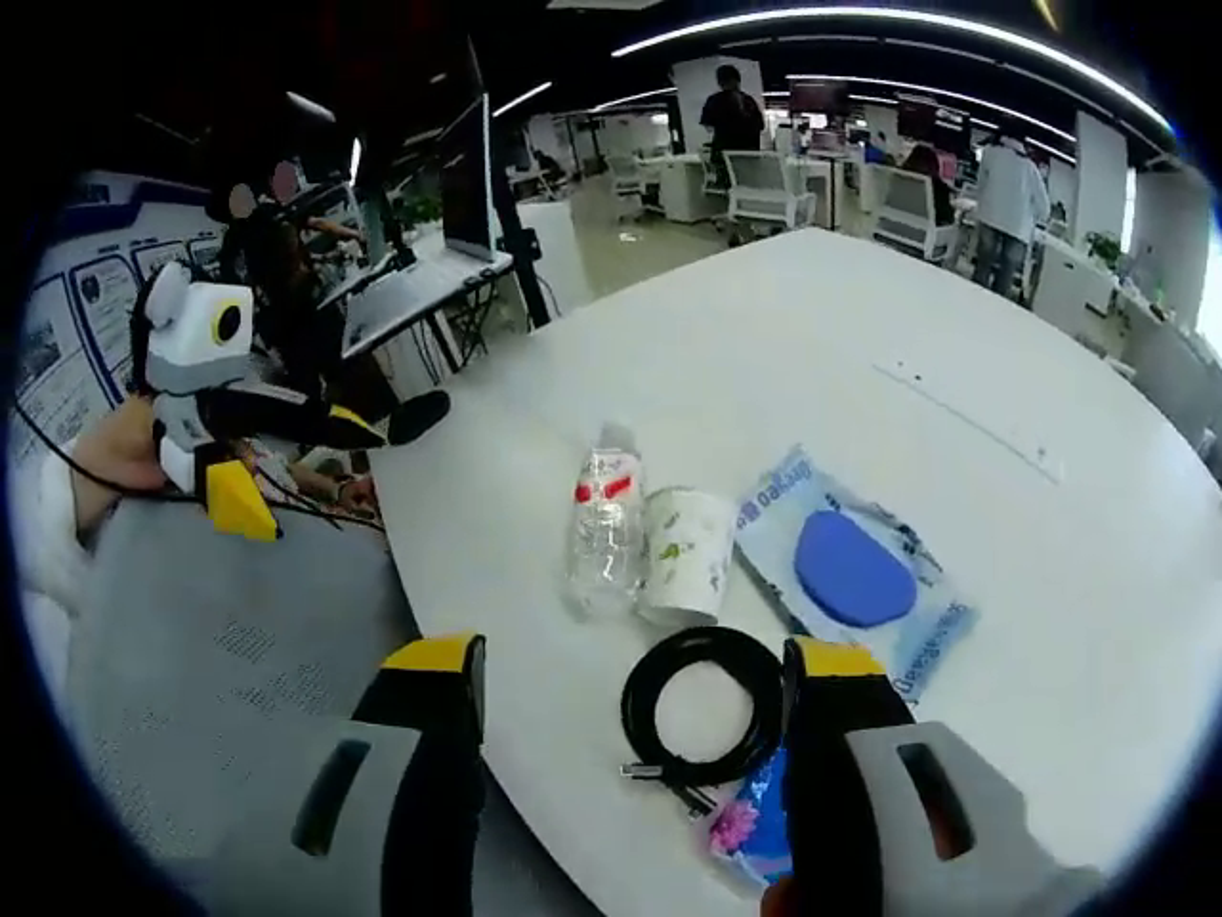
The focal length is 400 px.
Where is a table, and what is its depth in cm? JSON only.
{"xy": [917, 325], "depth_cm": 49.0}
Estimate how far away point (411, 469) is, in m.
0.439
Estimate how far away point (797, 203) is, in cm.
207.5
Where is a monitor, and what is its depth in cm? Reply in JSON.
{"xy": [468, 182], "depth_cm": 44.4}
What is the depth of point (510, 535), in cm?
34.7
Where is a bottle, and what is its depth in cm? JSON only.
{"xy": [606, 526], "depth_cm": 27.8}
